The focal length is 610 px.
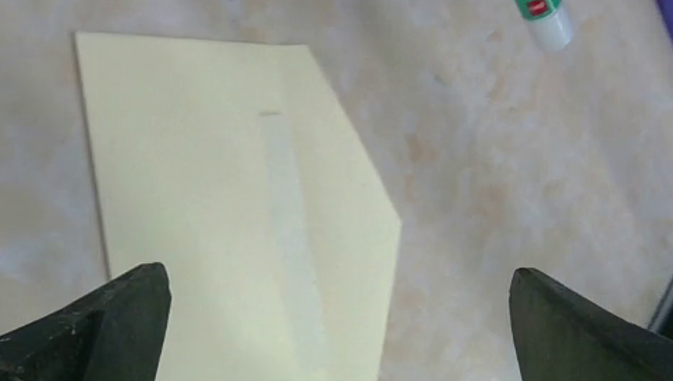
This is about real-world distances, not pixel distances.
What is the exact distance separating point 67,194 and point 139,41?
83 mm

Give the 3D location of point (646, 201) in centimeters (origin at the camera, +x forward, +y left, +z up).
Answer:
(58.7, -29.9, -1.1)

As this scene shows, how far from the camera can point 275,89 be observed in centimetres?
34.2

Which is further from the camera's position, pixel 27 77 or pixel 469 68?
pixel 469 68

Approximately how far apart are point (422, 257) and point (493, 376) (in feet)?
0.336

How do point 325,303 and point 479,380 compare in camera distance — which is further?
point 479,380

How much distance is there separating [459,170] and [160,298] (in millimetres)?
312

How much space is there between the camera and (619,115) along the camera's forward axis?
58.1 cm

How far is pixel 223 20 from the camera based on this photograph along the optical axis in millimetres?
328

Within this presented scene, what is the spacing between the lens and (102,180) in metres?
0.276

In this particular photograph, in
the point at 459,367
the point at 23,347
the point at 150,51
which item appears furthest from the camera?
the point at 459,367

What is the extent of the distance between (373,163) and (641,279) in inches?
12.97

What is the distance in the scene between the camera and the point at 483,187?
1.443ft

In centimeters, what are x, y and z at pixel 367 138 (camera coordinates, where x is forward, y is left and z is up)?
(37.8, -1.9, 3.2)

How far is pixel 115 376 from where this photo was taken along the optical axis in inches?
4.49

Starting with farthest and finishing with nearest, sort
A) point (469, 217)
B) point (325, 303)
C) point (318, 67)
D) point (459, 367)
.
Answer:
point (469, 217) → point (459, 367) → point (318, 67) → point (325, 303)

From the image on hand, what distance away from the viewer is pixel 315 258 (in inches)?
13.38

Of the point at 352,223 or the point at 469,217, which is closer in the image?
the point at 352,223

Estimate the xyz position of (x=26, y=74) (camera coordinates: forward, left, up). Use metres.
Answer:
(0.264, 0.134, 0.050)

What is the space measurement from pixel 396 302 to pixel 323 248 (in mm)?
62

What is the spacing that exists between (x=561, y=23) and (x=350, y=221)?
0.155 metres

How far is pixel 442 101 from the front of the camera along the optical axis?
427 millimetres

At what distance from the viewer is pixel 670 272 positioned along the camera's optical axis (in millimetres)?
597
